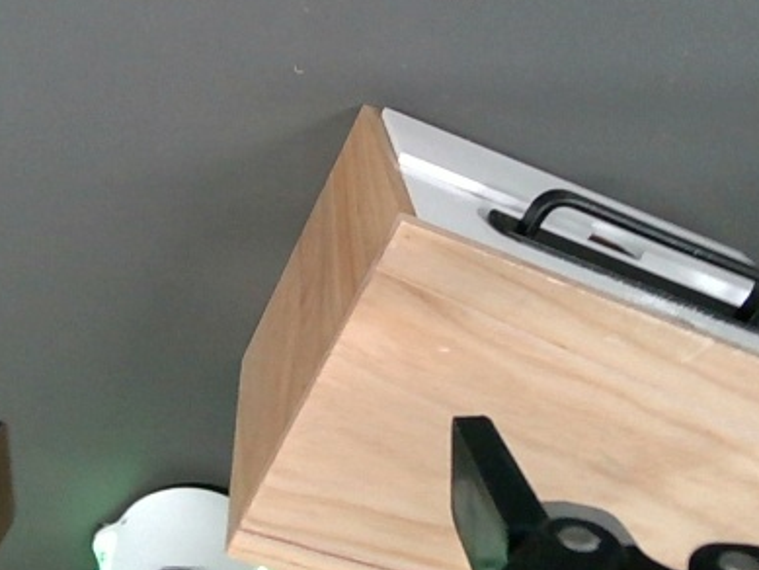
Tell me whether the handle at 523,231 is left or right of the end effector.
right
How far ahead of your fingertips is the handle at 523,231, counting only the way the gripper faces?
about 27.9 centimetres
